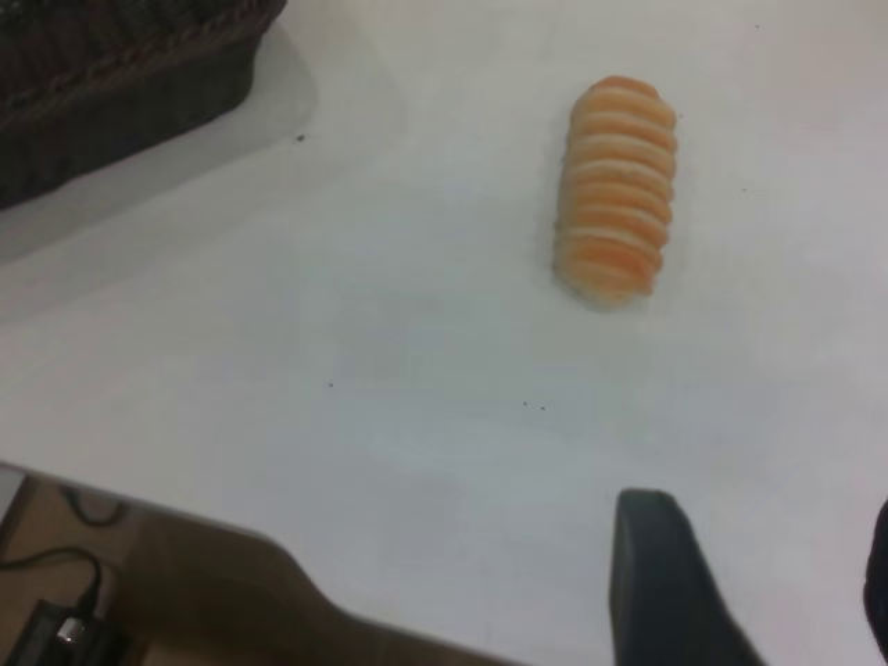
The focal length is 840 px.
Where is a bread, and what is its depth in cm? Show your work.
Position in the image: (615, 188)
Edges: (561, 185), (672, 197)
Size in pixels = sqrt((672 - 561)^2 + (197 - 185)^2) = 112 px
True size: about 6.2 cm
Depth = focal length * true size / size in pixels = 840 * 6.2 / 112 = 46.5 cm
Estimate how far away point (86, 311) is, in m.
0.474
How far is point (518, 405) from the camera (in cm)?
45.1
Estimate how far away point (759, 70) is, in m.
0.552
